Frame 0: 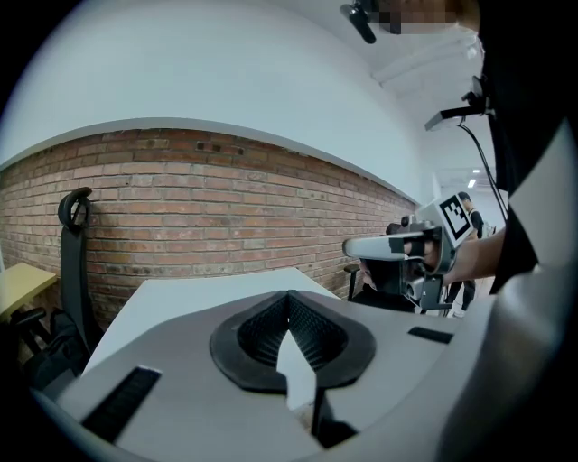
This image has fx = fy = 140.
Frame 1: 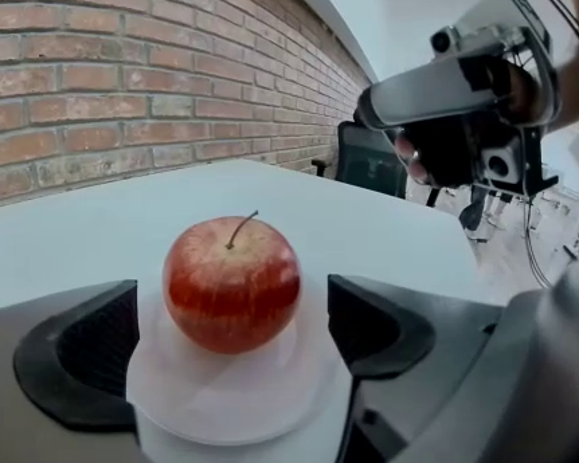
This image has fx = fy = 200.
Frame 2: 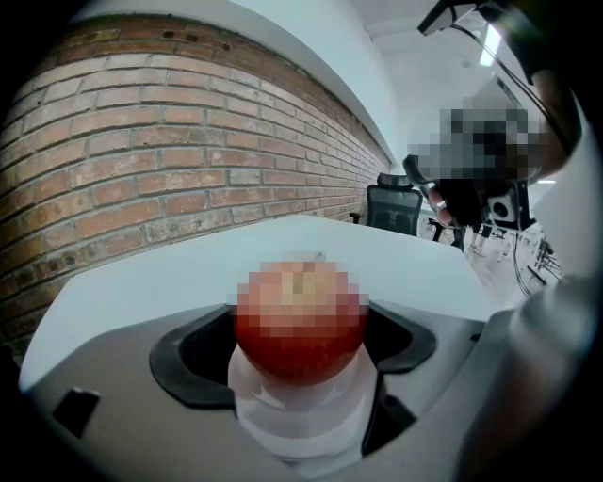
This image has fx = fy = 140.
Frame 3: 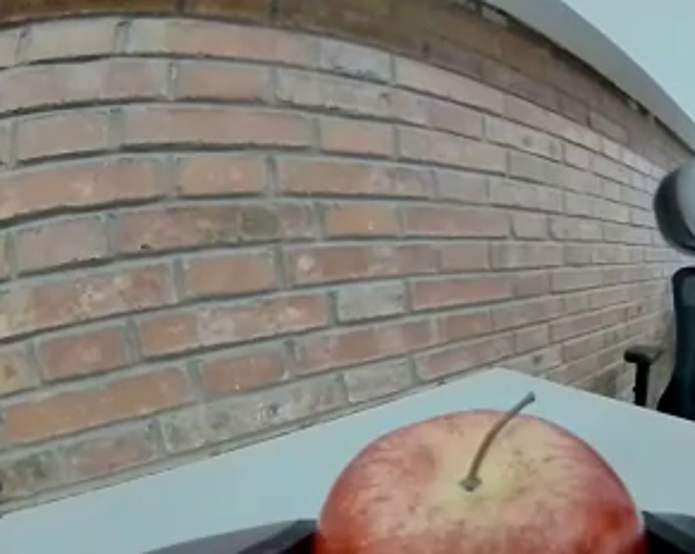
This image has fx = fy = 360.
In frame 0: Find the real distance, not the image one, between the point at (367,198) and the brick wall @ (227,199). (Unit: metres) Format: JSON {"estimate_m": 1.146}
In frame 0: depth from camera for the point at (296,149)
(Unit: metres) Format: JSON {"estimate_m": 0.656}
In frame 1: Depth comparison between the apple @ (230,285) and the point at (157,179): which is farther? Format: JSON {"estimate": "point at (157,179)"}
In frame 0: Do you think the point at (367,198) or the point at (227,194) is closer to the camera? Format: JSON {"estimate": "point at (227,194)"}
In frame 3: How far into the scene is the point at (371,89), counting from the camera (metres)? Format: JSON {"estimate_m": 0.519}
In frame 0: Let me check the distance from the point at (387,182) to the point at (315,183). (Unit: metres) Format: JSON {"estimate_m": 0.808}
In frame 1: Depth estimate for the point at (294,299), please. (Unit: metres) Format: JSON {"estimate_m": 0.102}
